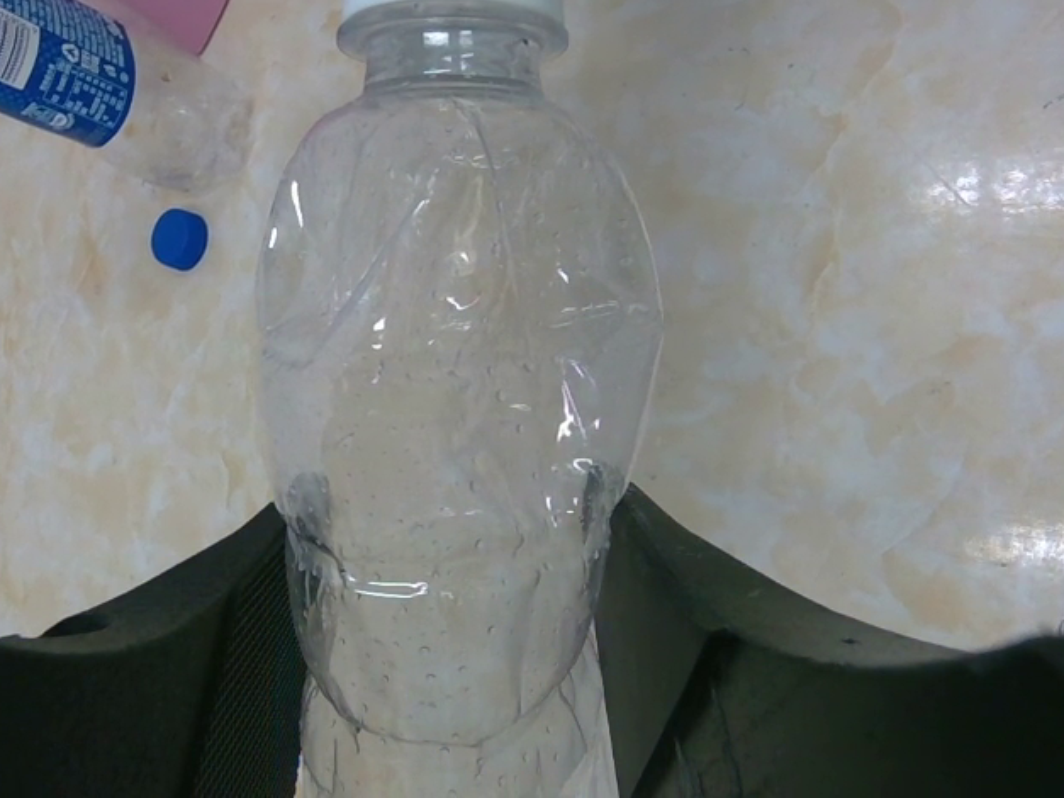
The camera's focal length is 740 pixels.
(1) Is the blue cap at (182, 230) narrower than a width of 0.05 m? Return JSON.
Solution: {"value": true}
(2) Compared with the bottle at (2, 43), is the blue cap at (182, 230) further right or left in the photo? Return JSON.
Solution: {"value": "right"}
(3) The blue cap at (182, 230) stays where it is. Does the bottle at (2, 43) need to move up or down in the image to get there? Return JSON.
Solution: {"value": "down"}
